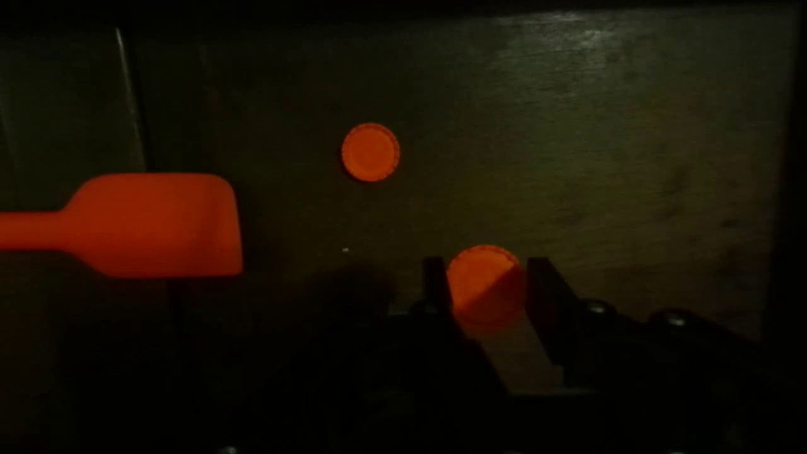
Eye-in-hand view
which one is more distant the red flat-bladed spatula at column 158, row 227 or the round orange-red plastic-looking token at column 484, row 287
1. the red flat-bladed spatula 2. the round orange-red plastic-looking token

1. the red flat-bladed spatula

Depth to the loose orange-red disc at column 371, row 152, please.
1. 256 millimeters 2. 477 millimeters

1. 256 millimeters

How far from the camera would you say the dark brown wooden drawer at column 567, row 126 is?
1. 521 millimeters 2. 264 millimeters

2. 264 millimeters

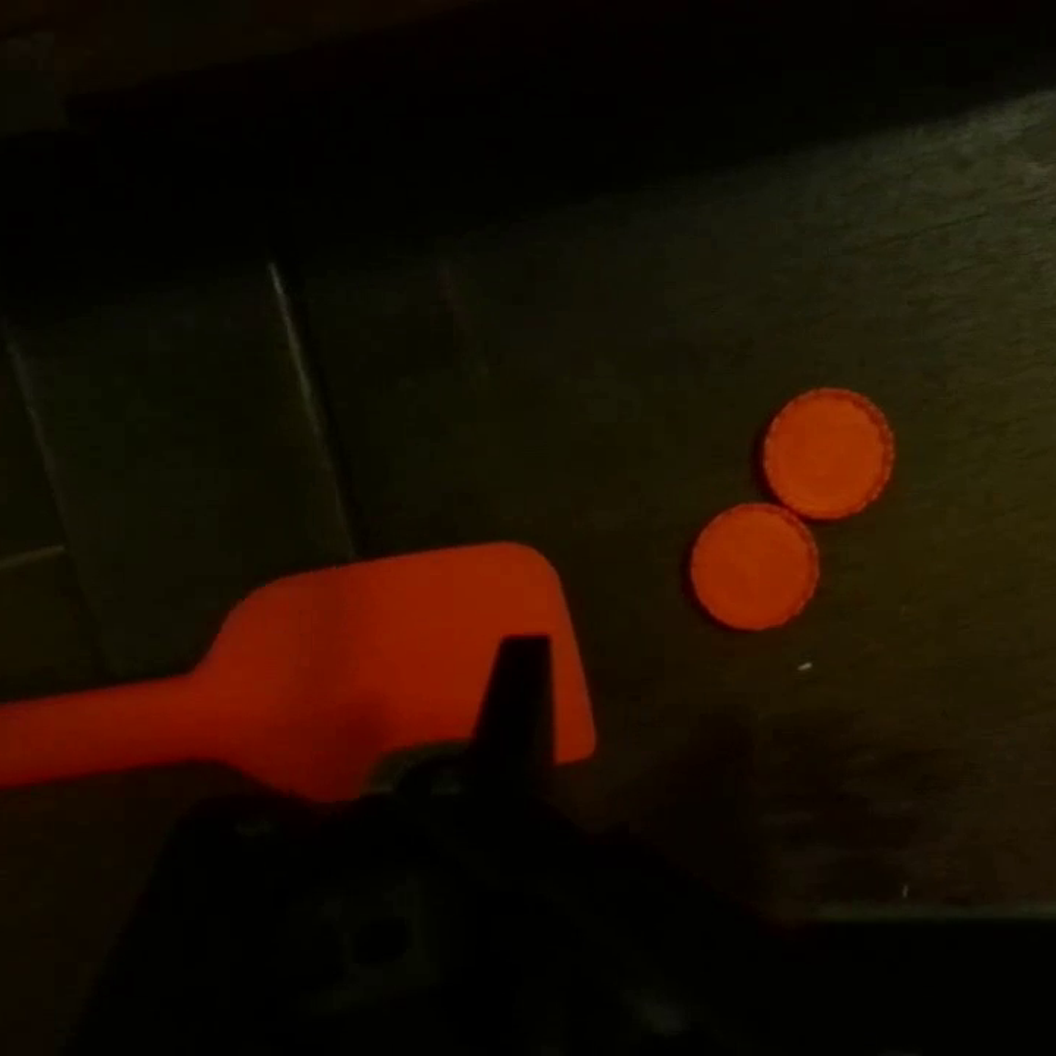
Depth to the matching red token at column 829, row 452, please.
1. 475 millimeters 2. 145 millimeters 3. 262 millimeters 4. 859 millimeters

3. 262 millimeters

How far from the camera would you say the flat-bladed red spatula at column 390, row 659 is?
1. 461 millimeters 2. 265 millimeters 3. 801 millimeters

2. 265 millimeters

